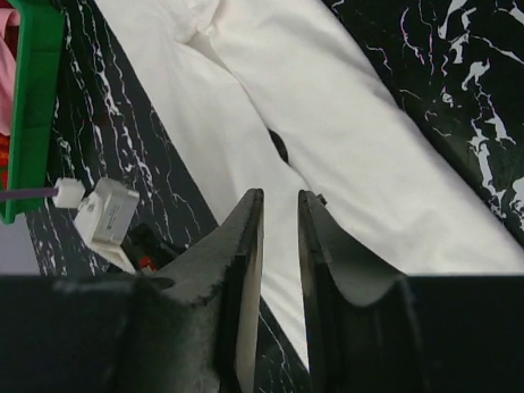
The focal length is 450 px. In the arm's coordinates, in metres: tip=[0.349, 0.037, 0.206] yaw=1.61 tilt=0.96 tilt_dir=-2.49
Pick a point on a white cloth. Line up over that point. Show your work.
White cloth: at (238, 55)
Where the gripper would land: (465, 138)
Gap right in the picture ≈ -0.206 m
Gap up in the picture ≈ 0.062 m
Picture right, in the arm's axes = (cos(yaw), sin(yaw)) = (cos(1.61), sin(1.61)) = (-0.039, 0.999)
Picture up, in the arm's axes = (-sin(yaw), cos(yaw)) = (-0.999, -0.039)
Move = gap right × picture right + gap up × picture up = -0.206 × (-0.039, 0.999) + 0.062 × (-0.999, -0.039) = (-0.054, -0.208) m
New position = tip + move = (0.349, 0.037) + (-0.054, -0.208) = (0.295, -0.171) m
Distance to move = √((-0.054)² + (-0.208)²) = 0.215 m
Already lined up (within 0.02 m)? 0.215 ≥ 0.02, so no
